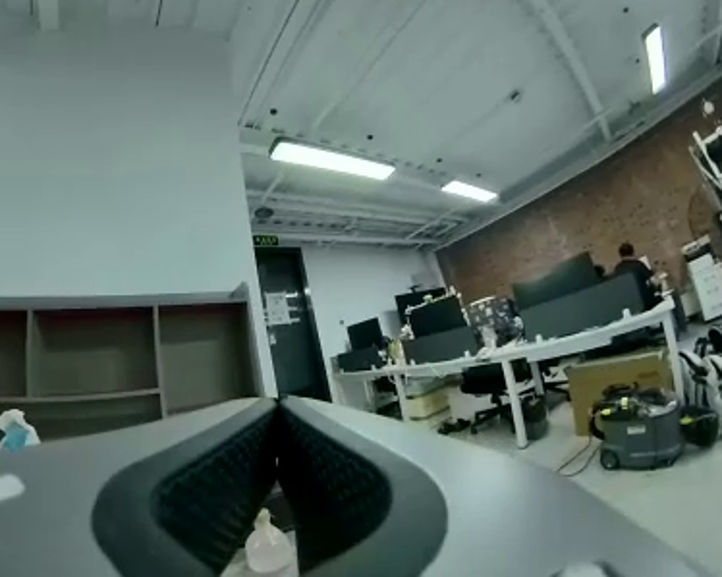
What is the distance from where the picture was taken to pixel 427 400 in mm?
2893

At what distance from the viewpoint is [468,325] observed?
2.494 metres

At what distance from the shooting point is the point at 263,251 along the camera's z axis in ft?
12.817

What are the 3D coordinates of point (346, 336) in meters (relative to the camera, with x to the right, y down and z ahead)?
(-0.191, 0.681, 4.144)

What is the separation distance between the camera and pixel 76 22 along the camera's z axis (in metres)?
0.635

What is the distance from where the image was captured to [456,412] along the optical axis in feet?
11.124

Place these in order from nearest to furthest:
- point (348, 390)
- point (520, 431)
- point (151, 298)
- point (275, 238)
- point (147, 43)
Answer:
point (151, 298) → point (147, 43) → point (520, 431) → point (275, 238) → point (348, 390)

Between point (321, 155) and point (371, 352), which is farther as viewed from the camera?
point (371, 352)

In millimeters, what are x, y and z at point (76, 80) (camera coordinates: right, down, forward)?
(-1107, -850, 638)

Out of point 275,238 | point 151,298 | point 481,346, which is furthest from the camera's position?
point 275,238

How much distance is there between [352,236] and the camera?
4.340 meters

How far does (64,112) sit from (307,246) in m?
3.623

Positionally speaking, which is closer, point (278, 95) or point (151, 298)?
point (151, 298)

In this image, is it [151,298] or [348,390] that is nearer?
[151,298]

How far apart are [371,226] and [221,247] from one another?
3.790 metres

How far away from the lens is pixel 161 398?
55.4 centimetres

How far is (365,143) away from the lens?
265.7 centimetres

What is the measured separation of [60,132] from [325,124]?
2.011 meters

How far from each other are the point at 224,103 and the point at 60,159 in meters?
0.763

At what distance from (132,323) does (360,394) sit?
3637 mm

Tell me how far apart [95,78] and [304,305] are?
3.540 m

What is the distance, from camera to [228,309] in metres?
0.804

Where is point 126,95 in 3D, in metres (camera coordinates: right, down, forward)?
(-0.912, -0.787, 0.777)
